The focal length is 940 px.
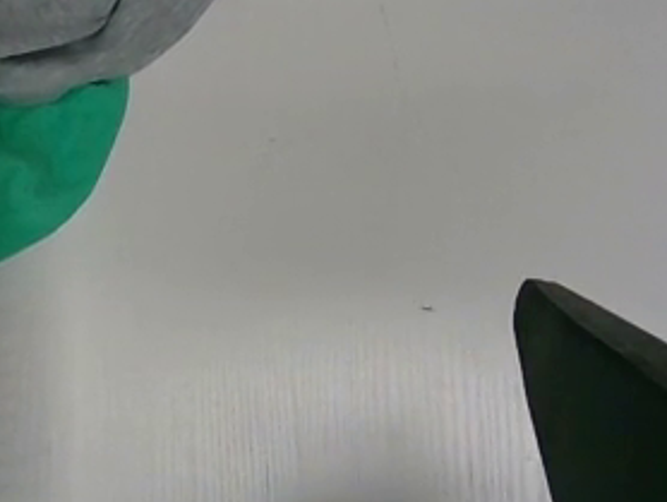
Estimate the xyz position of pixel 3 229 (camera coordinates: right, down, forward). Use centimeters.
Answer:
(-16.0, -1.0, 44.2)

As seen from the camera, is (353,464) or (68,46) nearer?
(353,464)

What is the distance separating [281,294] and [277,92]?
10.2cm

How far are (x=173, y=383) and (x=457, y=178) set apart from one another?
165mm

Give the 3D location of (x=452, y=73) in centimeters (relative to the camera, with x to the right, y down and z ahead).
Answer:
(5.8, -8.8, 46.5)

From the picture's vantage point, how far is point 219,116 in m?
0.466

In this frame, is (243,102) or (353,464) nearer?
(353,464)

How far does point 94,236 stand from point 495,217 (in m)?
0.193

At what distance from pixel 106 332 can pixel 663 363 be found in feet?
1.196

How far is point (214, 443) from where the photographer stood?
42.9 cm

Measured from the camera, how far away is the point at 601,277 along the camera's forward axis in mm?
439

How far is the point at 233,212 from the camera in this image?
454 millimetres

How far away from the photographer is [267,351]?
1.436 ft

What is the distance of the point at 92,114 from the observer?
46.4cm

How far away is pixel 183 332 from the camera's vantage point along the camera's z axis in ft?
1.449

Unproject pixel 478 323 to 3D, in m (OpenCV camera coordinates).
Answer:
(0.065, 0.032, 0.436)

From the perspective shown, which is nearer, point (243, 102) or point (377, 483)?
point (377, 483)

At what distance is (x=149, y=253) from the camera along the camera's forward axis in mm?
451

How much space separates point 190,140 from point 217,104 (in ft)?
0.075

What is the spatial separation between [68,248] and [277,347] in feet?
0.376

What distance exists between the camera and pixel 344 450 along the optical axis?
426mm
